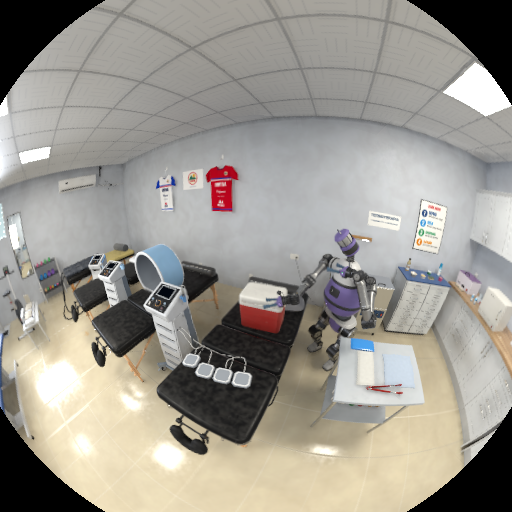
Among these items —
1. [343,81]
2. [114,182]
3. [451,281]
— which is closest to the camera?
[343,81]

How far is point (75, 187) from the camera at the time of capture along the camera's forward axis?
252.3cm

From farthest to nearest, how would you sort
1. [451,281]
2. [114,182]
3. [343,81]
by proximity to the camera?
[114,182]
[451,281]
[343,81]

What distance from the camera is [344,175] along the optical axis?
2.009 metres

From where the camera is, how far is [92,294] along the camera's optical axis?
1750 mm

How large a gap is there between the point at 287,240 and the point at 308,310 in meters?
1.179

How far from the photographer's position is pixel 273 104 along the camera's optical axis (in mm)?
1613

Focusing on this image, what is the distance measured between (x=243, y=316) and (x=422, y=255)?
2.637 meters

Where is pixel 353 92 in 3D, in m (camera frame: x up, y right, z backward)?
(1.595, 0.951, -1.032)

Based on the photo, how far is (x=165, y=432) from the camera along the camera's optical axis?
0.898 metres

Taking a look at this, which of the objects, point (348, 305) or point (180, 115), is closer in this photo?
point (348, 305)

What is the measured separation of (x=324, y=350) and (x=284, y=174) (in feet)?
7.974

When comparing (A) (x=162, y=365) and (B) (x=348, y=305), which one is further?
(A) (x=162, y=365)

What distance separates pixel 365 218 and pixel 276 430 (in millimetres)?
2651

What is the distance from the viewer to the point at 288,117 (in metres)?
1.985

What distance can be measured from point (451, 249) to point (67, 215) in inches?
306.31

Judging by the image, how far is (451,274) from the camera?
1.621 m

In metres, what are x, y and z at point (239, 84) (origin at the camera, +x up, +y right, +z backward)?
(1.646, -0.158, -1.151)

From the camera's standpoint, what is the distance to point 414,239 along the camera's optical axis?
182.5 centimetres

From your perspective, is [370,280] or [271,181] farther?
[271,181]

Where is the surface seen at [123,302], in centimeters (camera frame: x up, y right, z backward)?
(-56.7, -161.5, -171.4)

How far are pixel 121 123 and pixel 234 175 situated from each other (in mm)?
1923

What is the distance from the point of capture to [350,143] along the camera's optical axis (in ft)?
5.930
